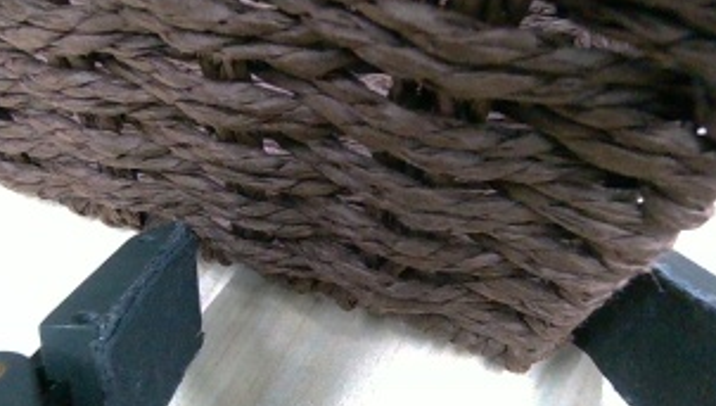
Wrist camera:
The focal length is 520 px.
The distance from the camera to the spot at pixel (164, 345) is 7.2 centimeters.
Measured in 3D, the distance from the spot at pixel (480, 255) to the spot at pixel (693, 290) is 2.7 centimeters.
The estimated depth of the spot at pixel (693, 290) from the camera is 6.5 centimeters.
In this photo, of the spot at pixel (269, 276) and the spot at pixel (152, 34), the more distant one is the spot at pixel (269, 276).
